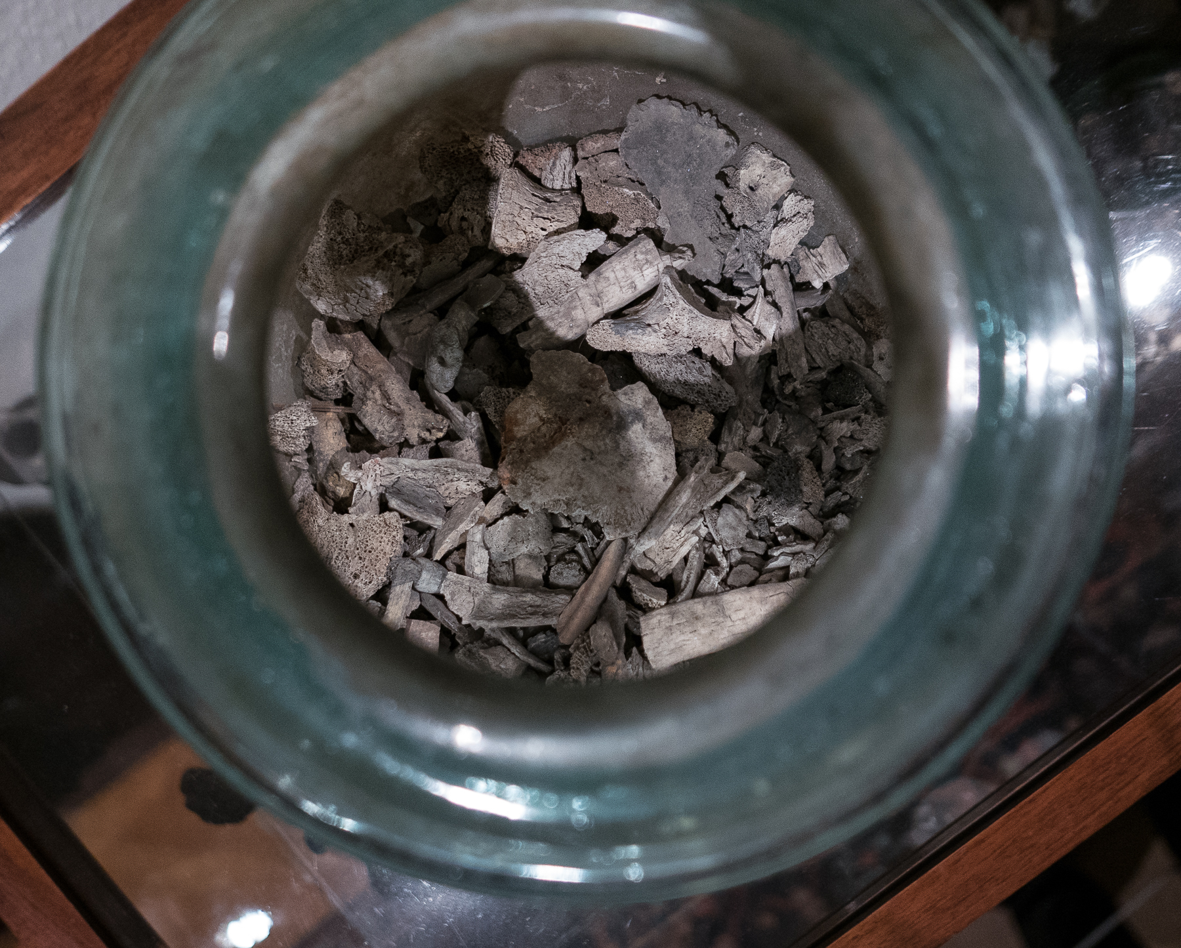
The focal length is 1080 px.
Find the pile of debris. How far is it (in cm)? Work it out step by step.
Pixel: (582, 399)
Edge pixels: (294, 498), (866, 305)
Size in the image = √((866 − 294)² + (498 − 305)²) = 604 px
Physical size ≈ 14.1 cm
Depth = focal length × physical size / size in the image = 1080 × 14.1 / 604 = 25.2 cm
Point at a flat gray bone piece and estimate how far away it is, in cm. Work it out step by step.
Pixel: (587, 445)
Edge pixels: (525, 391), (655, 506)
Size in the image = √((655 − 525)² + (506 − 391)²) = 174 px
Physical size ≈ 4.0 cm
Depth = focal length × physical size / size in the image = 1080 × 4.0 / 174 = 24.8 cm
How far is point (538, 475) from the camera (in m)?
0.244
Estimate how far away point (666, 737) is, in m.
0.176
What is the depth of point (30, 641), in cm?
25.0
